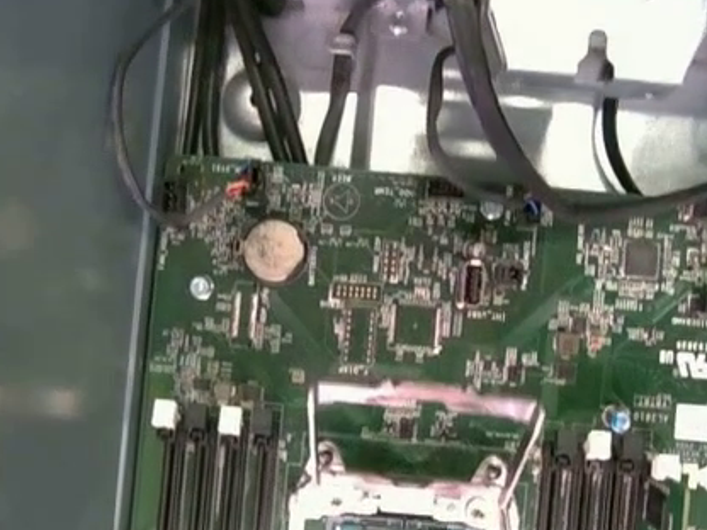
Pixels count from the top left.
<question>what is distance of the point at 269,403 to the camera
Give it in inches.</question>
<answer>8.8</answer>
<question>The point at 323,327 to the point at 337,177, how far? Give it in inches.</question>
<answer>2.0</answer>
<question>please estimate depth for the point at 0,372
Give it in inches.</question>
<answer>5.8</answer>
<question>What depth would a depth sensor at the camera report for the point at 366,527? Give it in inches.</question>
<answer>8.5</answer>
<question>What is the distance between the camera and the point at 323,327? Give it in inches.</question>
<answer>8.9</answer>
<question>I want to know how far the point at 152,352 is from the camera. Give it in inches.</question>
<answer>9.0</answer>
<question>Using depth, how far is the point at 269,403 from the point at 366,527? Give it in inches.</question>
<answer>2.0</answer>
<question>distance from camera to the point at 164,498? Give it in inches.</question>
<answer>8.6</answer>
